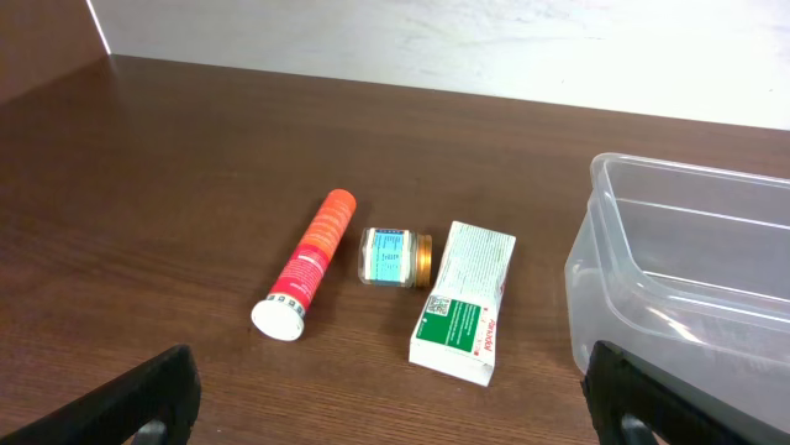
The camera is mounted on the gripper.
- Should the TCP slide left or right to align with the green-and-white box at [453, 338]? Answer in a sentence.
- Relative to the gripper, the green-and-white box at [453, 338] is on the right.
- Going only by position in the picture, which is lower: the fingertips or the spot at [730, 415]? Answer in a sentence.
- The spot at [730, 415] is lower in the picture.
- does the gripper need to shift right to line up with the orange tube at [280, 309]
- no
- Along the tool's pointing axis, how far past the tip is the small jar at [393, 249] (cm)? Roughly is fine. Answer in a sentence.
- The remaining forward travel before the fingers are even with the small jar at [393, 249] is 18 centimetres.
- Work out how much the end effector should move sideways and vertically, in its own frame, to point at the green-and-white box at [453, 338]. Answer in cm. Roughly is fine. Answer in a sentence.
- Move the gripper 4 centimetres to the right and 10 centimetres down.
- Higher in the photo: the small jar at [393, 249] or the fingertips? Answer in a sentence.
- The small jar at [393, 249] is higher in the photo.
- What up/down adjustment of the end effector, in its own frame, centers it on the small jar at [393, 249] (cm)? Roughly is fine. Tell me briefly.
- The gripper should go 7 centimetres down.
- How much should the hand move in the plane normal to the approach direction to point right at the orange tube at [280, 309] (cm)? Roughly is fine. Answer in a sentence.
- Move the gripper 7 centimetres to the left and 9 centimetres down.
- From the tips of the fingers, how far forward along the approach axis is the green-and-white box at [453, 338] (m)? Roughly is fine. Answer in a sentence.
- Along where the gripper points, the separation between its tips and the green-and-white box at [453, 338] is 0.12 metres.
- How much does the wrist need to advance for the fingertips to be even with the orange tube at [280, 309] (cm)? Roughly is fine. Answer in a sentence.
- Projected onto the approach axis, the distance from the fingertips to the orange tube at [280, 309] comes to 13 centimetres.
